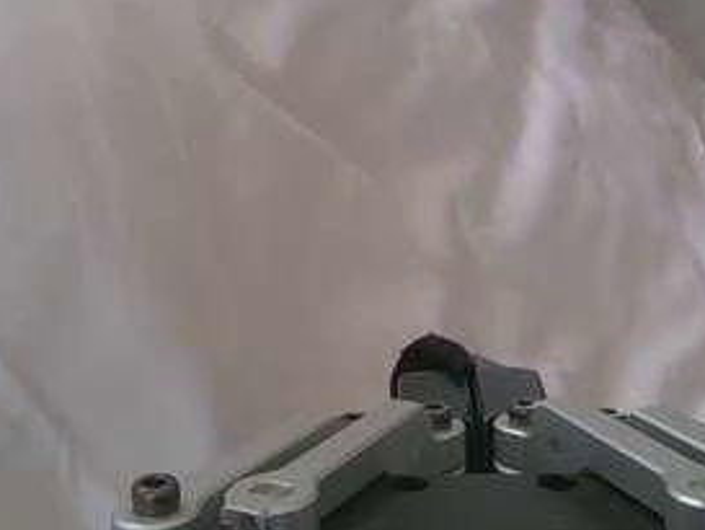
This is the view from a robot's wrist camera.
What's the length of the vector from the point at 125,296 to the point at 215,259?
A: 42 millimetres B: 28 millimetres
A

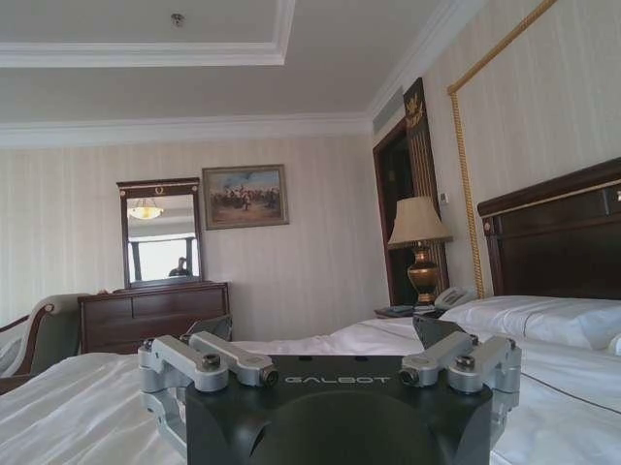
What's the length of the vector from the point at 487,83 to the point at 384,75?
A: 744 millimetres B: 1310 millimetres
B

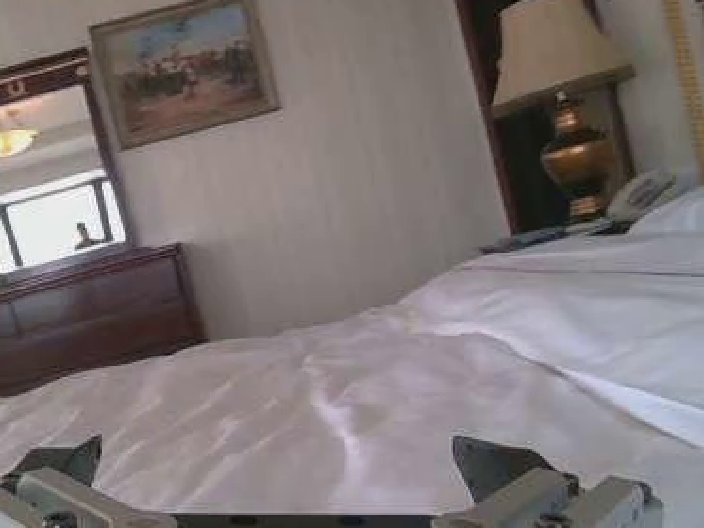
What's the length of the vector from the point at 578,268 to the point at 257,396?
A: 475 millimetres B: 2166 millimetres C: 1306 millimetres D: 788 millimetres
A

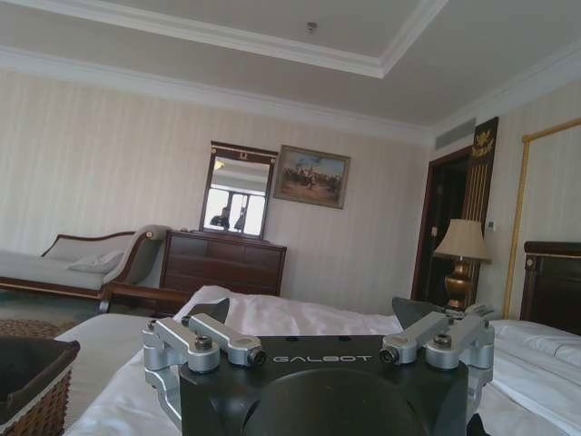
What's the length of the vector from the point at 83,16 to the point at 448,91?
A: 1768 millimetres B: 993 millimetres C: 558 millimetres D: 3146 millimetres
D

